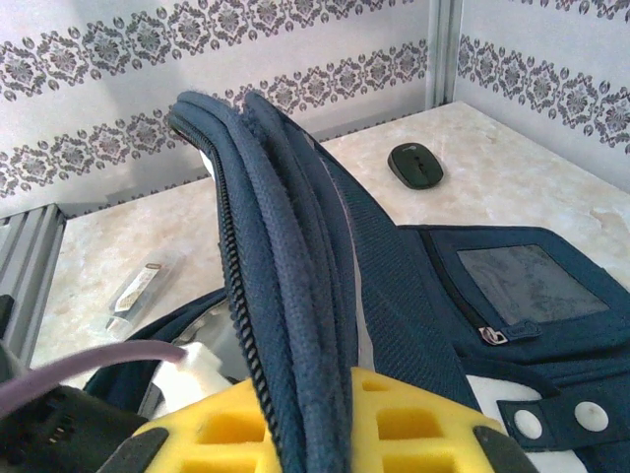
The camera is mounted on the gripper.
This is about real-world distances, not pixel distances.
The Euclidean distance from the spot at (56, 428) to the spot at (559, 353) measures 12in.
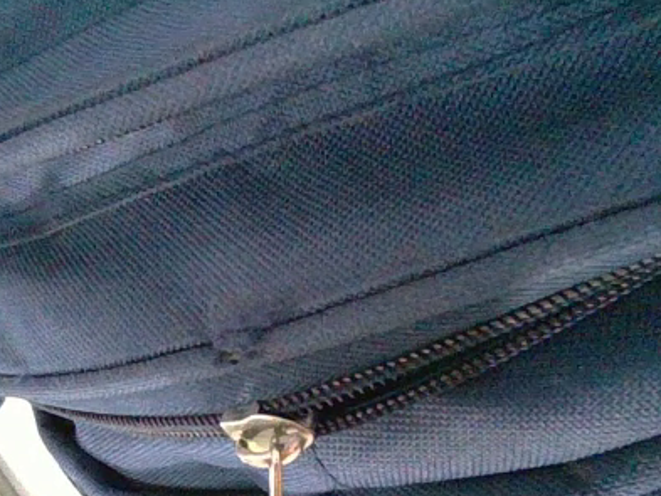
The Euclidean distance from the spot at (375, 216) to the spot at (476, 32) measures 1in.
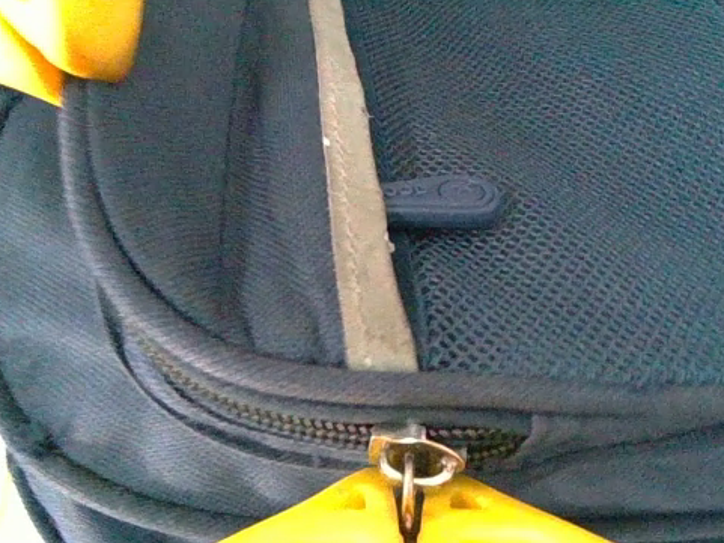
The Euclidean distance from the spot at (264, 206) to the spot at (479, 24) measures 3in.
